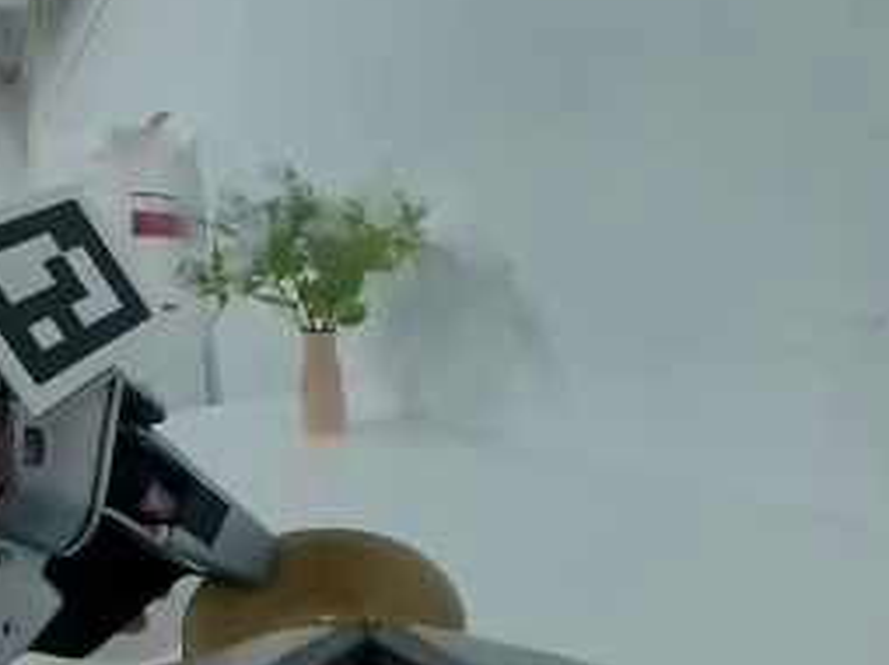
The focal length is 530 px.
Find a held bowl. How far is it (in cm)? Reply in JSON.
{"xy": [313, 579], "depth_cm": 23.9}
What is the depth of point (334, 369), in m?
0.666
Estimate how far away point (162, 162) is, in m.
1.176
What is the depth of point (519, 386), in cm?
58.7
